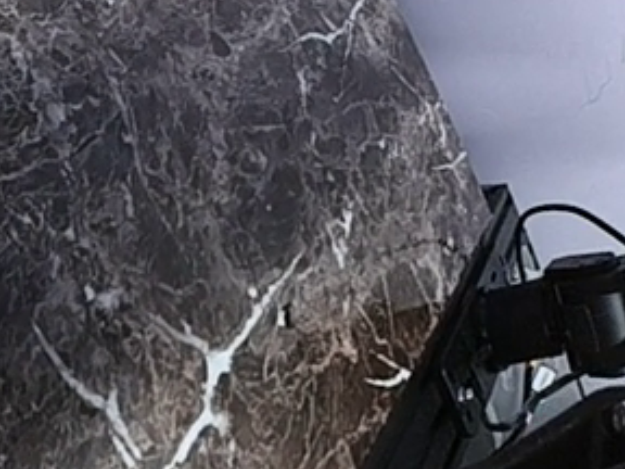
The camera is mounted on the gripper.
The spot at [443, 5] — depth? It's roughly 70.3 centimetres from the lens.
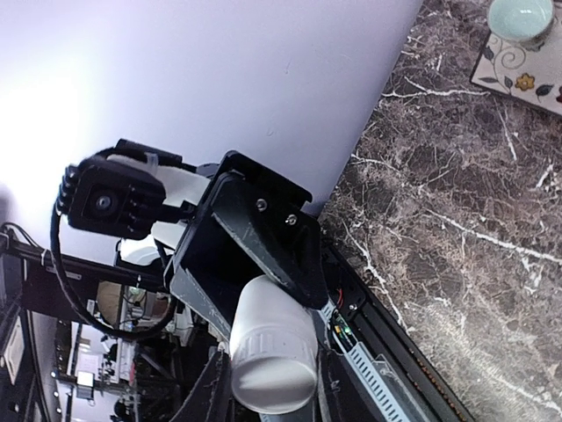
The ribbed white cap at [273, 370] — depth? It's roughly 8.3 centimetres from the lens.
